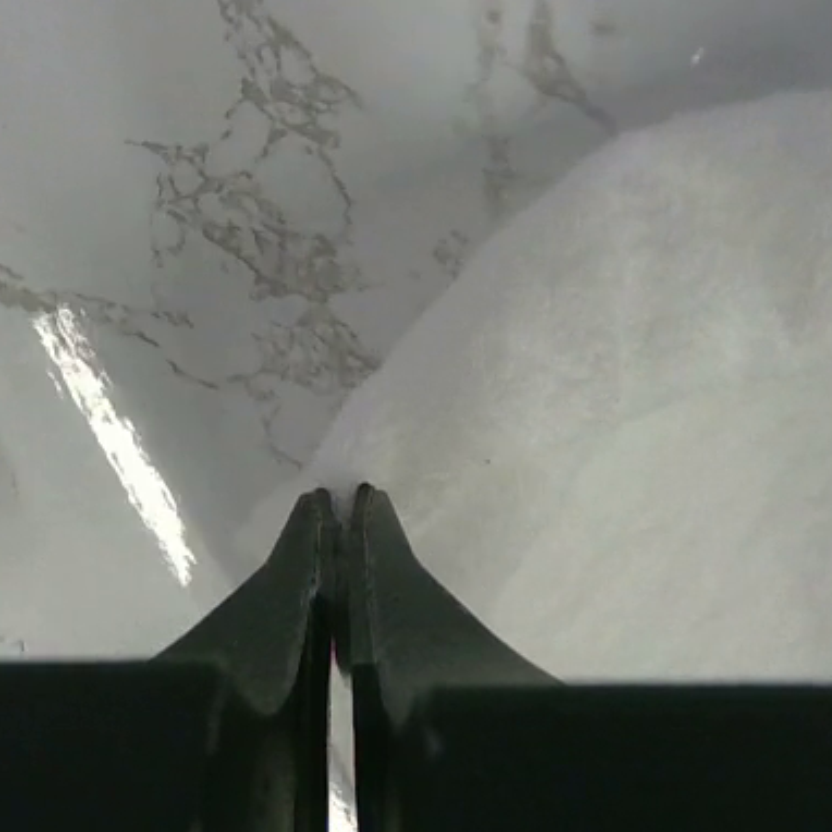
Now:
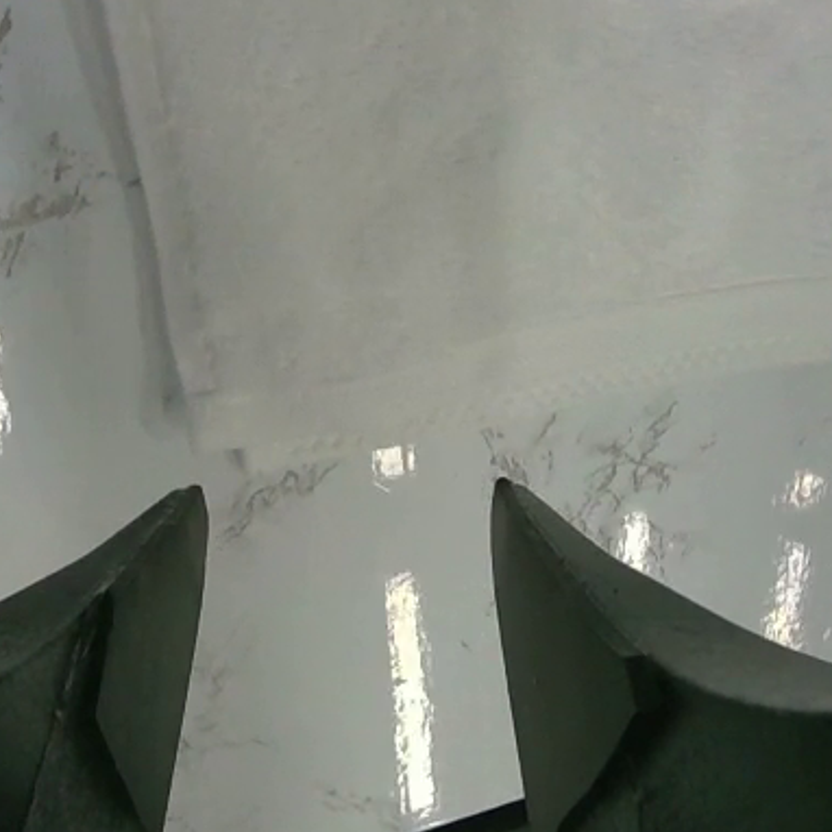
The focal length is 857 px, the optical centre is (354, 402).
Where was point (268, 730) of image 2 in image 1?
out of view
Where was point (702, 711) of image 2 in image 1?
on the gripper
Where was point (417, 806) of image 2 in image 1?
out of view
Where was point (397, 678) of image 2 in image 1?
out of view
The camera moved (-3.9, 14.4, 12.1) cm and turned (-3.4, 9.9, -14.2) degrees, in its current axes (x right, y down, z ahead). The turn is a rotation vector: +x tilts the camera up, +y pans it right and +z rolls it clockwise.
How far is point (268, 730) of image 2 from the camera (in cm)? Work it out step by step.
Match in image 1: out of view, so can't triangulate
Depth ≈ 26.4 cm
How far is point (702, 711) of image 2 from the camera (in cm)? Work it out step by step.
Match in image 1: it moves with the camera, so can't triangulate
Depth ≈ 6.0 cm
